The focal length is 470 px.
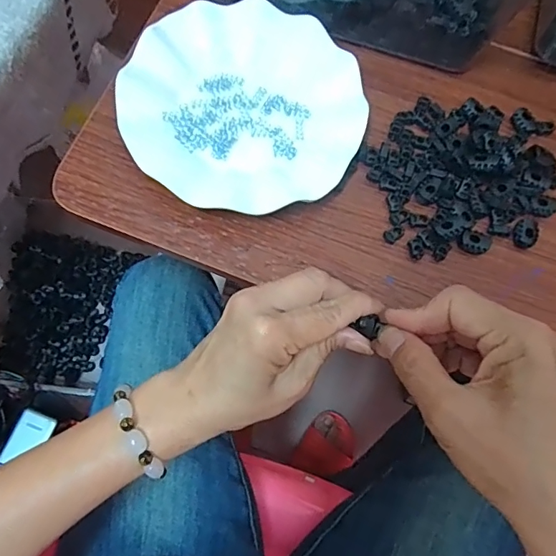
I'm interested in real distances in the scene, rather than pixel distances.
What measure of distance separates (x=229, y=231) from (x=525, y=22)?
1.041 ft

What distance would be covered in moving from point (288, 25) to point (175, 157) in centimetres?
14.8

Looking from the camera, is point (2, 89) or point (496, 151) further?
point (2, 89)

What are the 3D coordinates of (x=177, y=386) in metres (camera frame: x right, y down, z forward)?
(-0.060, 0.065, 0.275)

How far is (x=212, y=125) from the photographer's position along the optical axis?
0.366m

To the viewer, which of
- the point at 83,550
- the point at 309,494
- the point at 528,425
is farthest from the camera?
the point at 309,494

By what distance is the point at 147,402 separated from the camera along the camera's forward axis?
0.276 m

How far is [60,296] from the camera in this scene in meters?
0.797

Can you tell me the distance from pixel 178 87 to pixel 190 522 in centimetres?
36.5

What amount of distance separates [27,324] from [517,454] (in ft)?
2.543

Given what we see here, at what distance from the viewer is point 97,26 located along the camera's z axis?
0.546 metres

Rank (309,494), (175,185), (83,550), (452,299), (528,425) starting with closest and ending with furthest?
(528,425) < (452,299) < (175,185) < (83,550) < (309,494)

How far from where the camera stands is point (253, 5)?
1.262ft

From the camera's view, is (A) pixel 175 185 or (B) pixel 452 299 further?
(A) pixel 175 185

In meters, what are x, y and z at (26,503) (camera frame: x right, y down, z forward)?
(-0.140, 0.125, 0.253)

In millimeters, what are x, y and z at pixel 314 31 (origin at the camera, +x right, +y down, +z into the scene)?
(29, -199, 381)

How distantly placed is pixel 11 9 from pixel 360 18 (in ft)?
1.025

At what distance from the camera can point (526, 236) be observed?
359mm

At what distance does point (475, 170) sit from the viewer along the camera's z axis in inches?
14.29

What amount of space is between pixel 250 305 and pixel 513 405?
0.131 m

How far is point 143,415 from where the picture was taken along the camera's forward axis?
0.270 m

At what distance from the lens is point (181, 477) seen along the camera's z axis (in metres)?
0.411

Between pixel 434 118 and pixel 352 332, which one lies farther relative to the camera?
pixel 434 118
